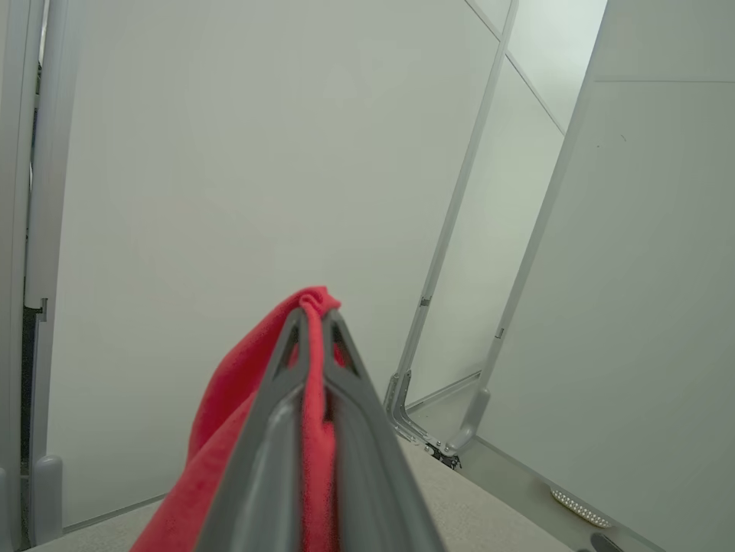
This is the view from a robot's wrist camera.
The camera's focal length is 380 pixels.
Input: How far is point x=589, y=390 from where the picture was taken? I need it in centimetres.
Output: about 102.4cm
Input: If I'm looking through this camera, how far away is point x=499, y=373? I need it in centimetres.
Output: about 117.9cm
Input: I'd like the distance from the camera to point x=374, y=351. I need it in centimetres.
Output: about 108.7cm
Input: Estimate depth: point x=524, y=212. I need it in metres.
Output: about 1.593m
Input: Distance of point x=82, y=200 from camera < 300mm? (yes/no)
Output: no
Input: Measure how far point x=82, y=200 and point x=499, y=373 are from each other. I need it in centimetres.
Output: about 113.4cm
